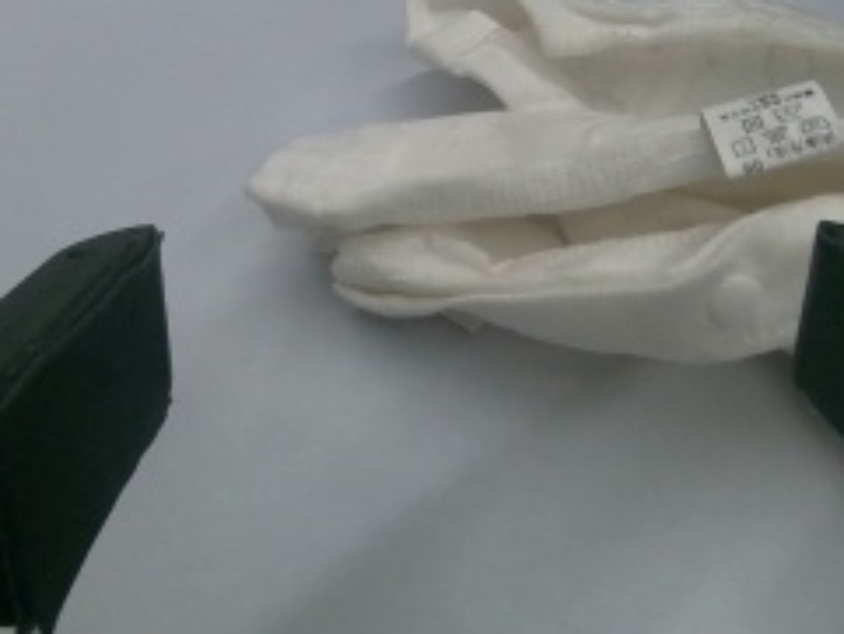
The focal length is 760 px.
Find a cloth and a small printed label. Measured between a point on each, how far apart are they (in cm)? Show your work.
Cloth: at (635, 253), depth ≈ 12.8 cm
Small printed label: at (765, 127), depth ≈ 11.9 cm
Difference across the image ≈ 2.7 cm
Depth difference = 12.8 - 11.9 = 0.9 cm
Straight-line distance = √(difference across the image² + depth difference²) = √(2.7² + 0.9²) = 2.8 cm
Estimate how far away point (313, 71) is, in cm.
27.0
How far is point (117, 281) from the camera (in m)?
0.081
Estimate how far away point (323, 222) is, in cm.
17.0
